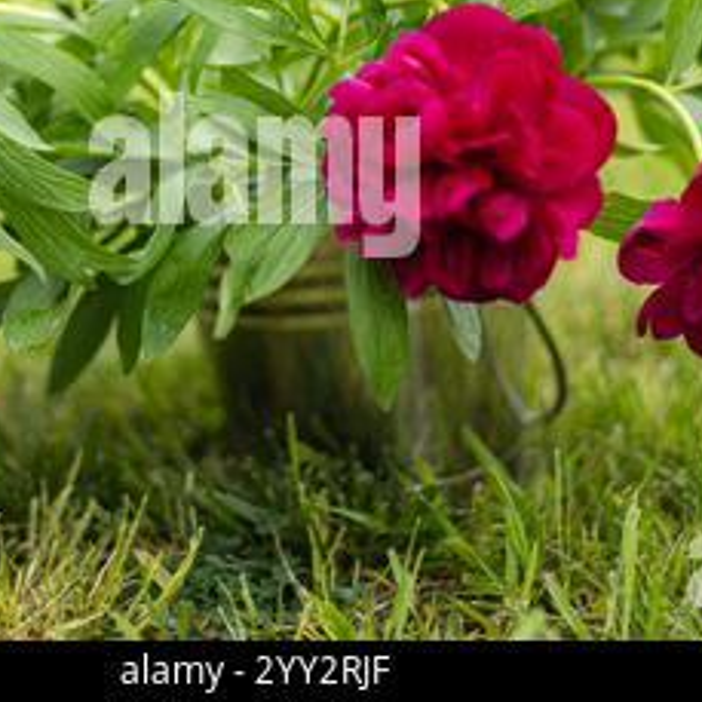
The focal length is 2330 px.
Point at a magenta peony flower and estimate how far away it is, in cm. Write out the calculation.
Location: (482, 154)
Endpoints: (455, 7), (516, 301)
Apparent span = √((516 − 455)² + (301 − 7)²) = 300 px
Actual span ≈ 12.5 cm
Distance from the camera = focal length × actual span / apparent span = 2330 × 12.5 / 300 = 97.1 cm
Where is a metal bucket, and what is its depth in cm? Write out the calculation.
Location: (341, 403)
Endpoints: (213, 357), (559, 406)
Apparent span = √((559 − 213)² + (406 − 357)²) = 349 px
Actual span ≈ 19.9 cm
Distance from the camera = focal length × actual span / apparent span = 2330 × 19.9 / 349 = 132.9 cm
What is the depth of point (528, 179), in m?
0.962
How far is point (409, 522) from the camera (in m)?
1.206
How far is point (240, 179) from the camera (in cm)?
116.4
